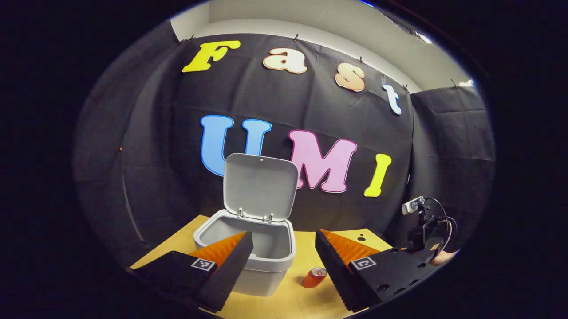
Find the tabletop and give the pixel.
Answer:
[293,297]

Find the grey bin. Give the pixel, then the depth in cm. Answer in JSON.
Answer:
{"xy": [251, 263], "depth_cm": 19.6}

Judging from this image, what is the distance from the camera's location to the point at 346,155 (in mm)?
654

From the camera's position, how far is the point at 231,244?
107 millimetres

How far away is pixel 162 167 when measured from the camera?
57.1 cm

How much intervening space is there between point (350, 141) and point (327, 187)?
291 mm

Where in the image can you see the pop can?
[314, 277]

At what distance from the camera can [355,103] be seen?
2.000 ft

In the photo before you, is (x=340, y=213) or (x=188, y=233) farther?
(x=340, y=213)

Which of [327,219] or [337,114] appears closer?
[337,114]

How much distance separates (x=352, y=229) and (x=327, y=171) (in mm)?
522

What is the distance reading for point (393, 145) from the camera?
676 millimetres

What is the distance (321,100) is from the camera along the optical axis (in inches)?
23.44

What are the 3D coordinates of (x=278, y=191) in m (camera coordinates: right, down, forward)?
(-0.013, 0.083, 0.370)

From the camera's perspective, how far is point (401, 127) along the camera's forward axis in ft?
2.160

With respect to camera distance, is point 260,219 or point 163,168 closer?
point 260,219

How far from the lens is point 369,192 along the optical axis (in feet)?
2.350

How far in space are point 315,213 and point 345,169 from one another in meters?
0.314

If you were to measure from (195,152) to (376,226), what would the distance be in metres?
1.283

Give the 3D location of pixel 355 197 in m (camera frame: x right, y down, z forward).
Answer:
(0.413, 0.218, 0.713)
